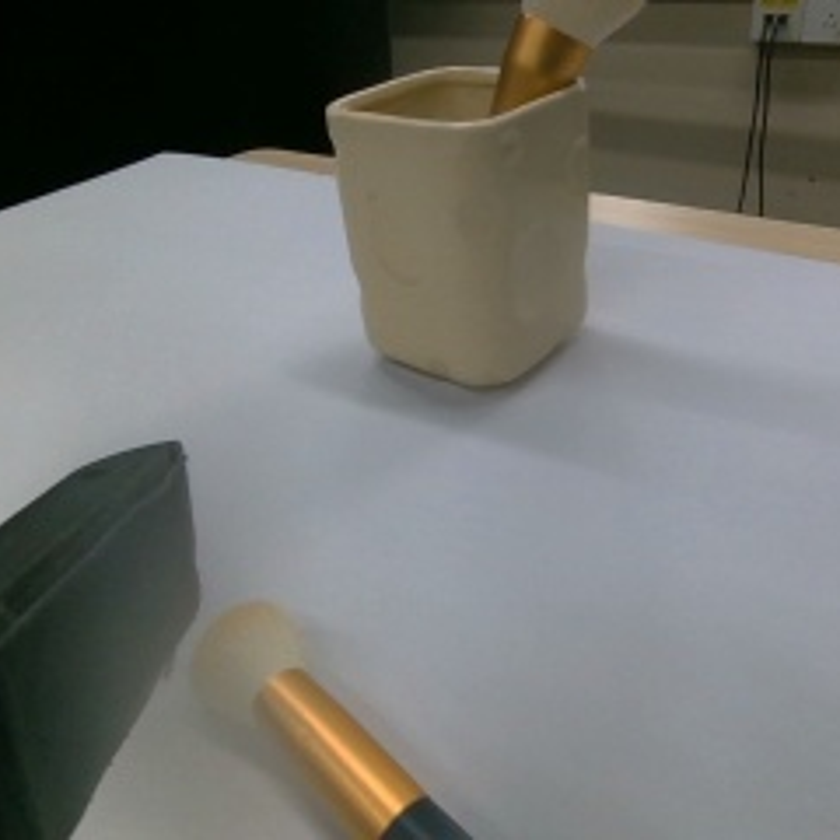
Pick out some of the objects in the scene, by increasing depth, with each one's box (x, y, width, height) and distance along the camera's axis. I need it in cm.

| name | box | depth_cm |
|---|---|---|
| makeup brush | [192, 602, 277, 238] | 18.3 |
| beige ceramic cup | [326, 66, 262, 322] | 26.6 |

